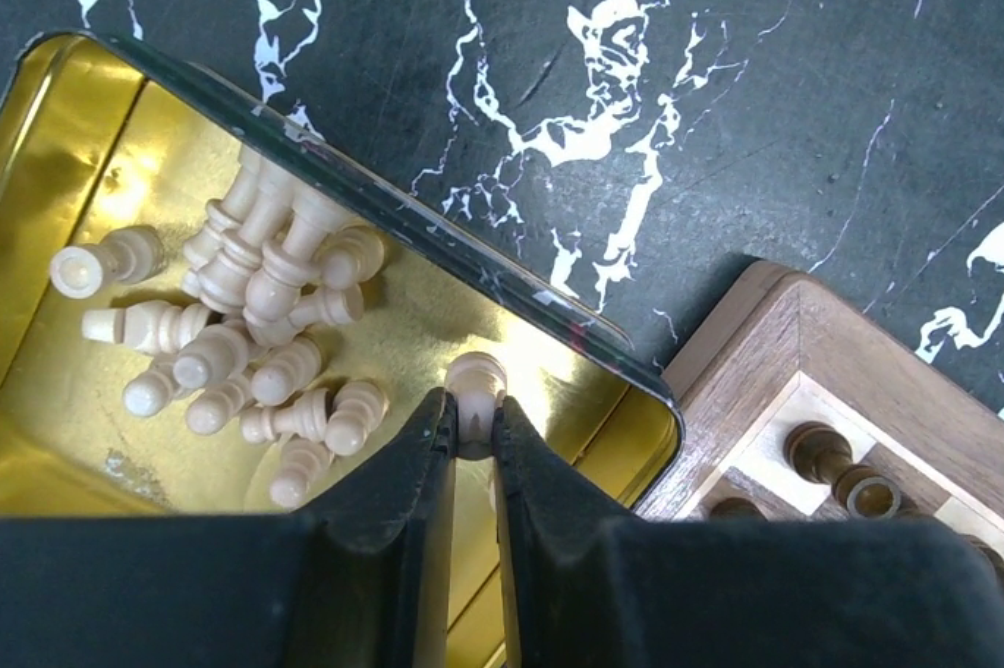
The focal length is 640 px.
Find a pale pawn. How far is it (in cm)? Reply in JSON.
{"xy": [299, 421], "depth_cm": 18.8}
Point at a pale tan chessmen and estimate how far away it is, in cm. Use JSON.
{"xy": [122, 260], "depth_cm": 17.1}
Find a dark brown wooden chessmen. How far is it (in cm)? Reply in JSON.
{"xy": [864, 490], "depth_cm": 15.3}
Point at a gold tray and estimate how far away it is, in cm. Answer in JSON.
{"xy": [9, 438], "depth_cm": 20.4}
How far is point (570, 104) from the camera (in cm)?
18.2
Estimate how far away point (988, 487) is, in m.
0.18
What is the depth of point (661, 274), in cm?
19.5
